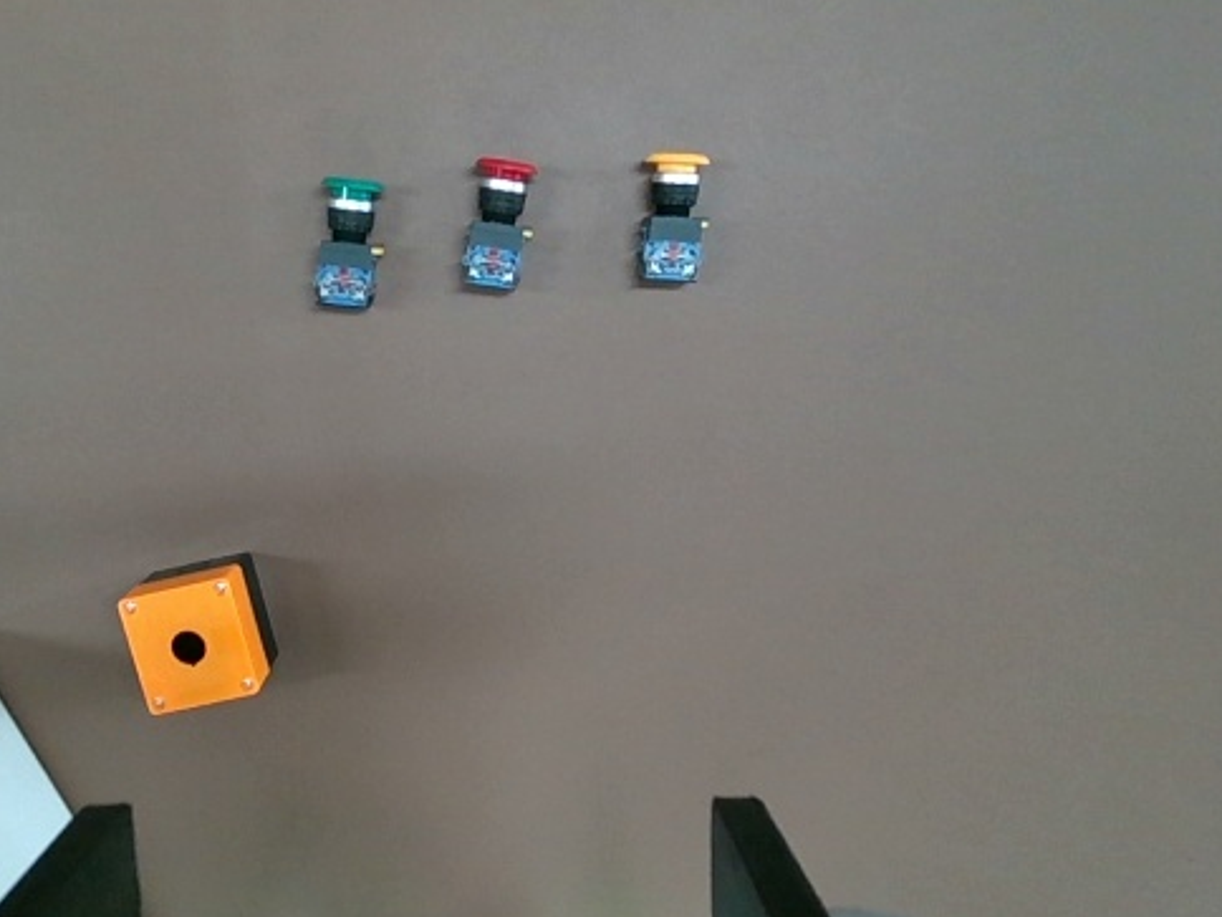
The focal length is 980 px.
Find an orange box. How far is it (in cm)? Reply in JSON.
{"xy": [193, 620], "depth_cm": 60.2}
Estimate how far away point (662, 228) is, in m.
0.600
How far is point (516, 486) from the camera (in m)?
0.651
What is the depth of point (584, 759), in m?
0.685
